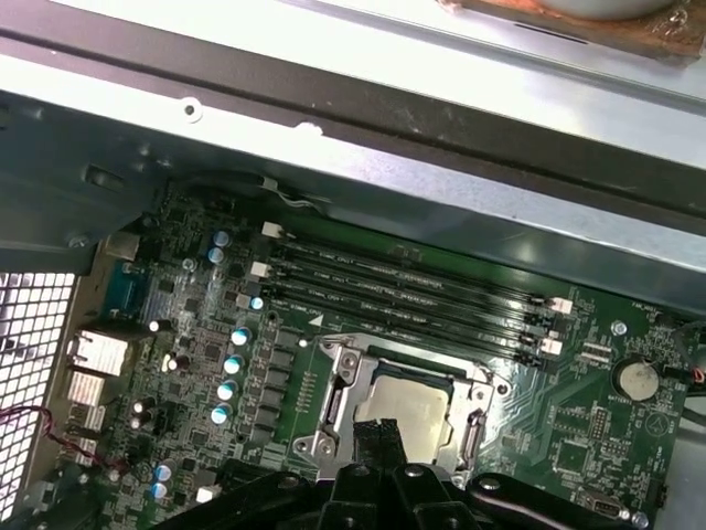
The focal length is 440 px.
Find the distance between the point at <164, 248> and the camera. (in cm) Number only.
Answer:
23.1
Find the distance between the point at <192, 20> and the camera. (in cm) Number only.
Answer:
25.6
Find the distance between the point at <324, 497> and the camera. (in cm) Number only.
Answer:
10.5
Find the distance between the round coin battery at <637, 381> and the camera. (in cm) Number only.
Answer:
22.3
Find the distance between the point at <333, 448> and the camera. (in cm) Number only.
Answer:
22.2
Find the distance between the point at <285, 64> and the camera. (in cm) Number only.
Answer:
8.1
